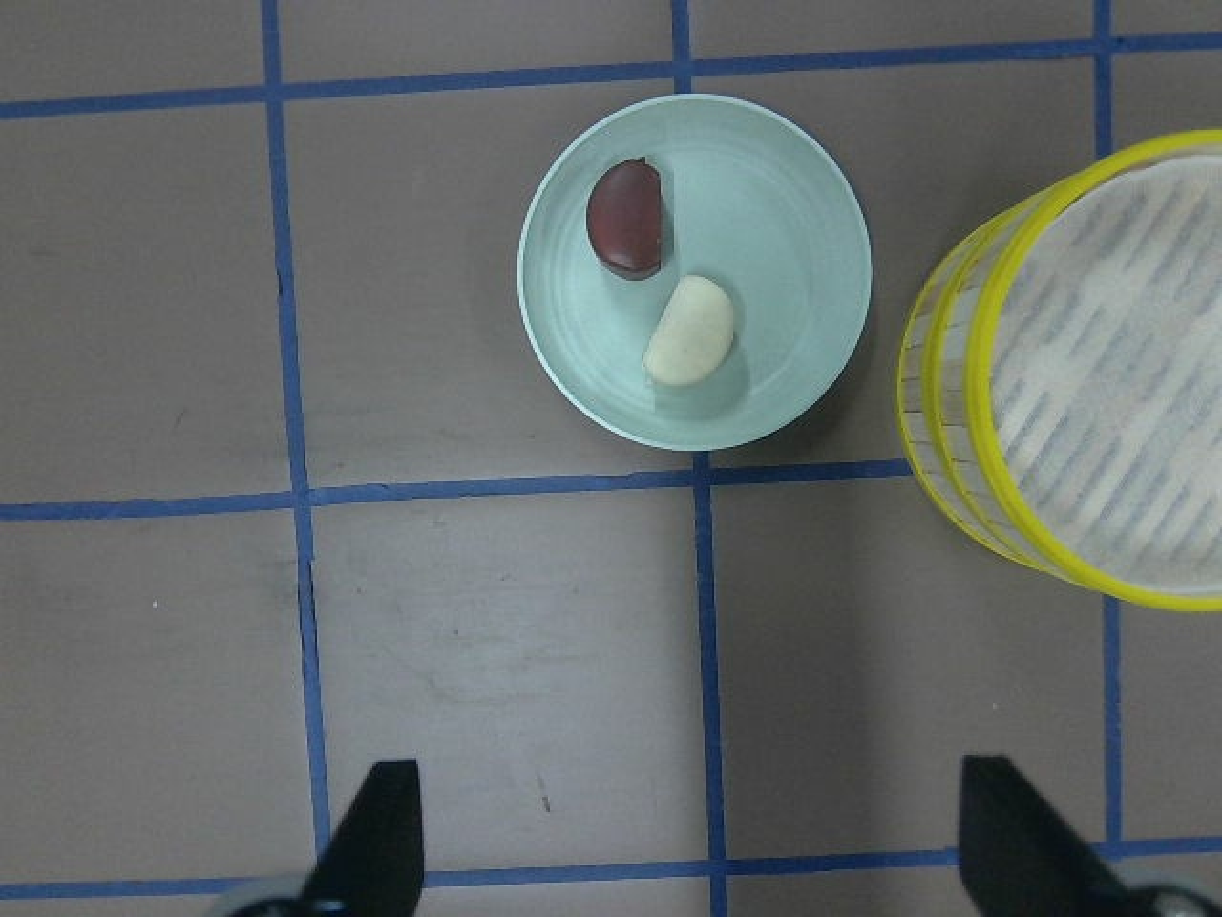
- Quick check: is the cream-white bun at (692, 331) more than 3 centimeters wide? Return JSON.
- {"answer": true}
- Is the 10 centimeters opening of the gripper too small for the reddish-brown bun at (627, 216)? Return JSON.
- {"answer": false}
